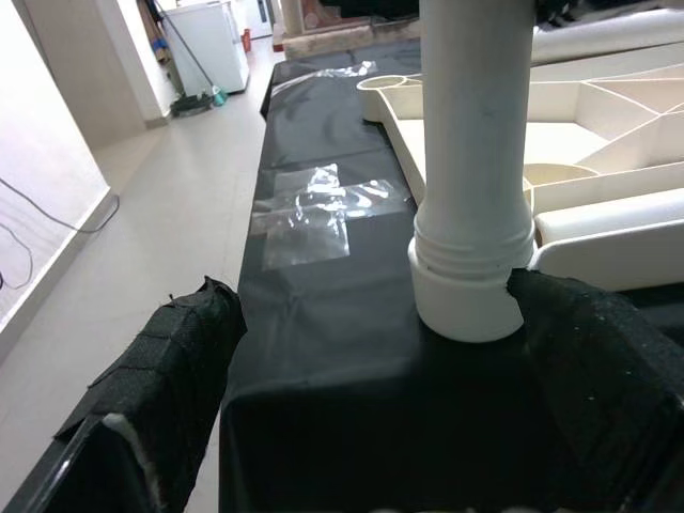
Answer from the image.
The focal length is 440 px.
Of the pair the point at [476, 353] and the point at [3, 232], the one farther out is the point at [3, 232].
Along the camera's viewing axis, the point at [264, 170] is 429 millimeters out.
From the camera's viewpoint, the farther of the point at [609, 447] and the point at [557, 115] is the point at [557, 115].
